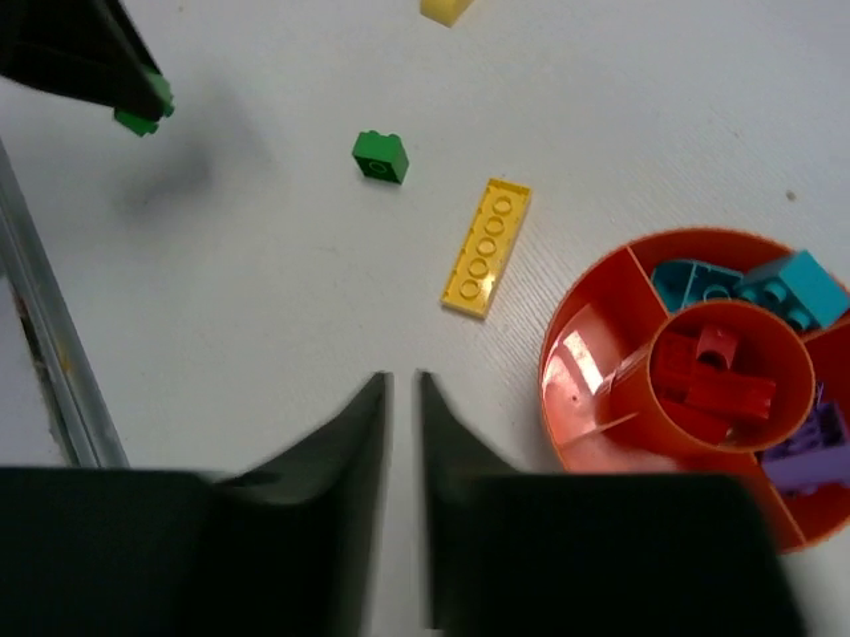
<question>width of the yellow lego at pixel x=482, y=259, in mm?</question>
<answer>32 millimeters</answer>
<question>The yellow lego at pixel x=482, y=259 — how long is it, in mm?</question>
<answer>98 millimeters</answer>
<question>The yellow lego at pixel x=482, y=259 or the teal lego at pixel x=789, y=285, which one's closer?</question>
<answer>The teal lego</answer>
